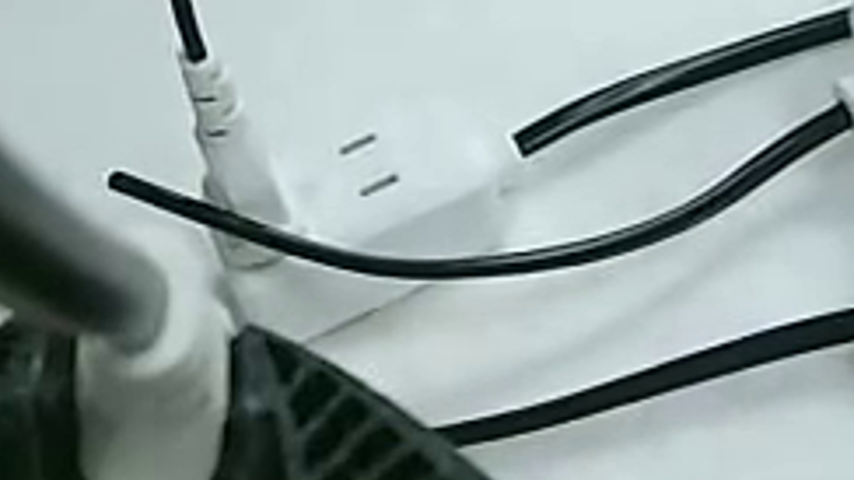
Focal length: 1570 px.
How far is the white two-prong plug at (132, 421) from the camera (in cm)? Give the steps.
Physical span ≈ 1.1 cm
Edges: (80, 417), (223, 429)
Apparent span = √((223 − 80)² + (429 − 417)²) = 144 px
Distance from the camera = focal length × physical span / apparent span = 1570 × 1.1 / 144 = 12.0 cm
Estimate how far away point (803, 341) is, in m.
0.243
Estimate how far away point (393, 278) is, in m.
0.280
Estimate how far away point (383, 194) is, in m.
0.279
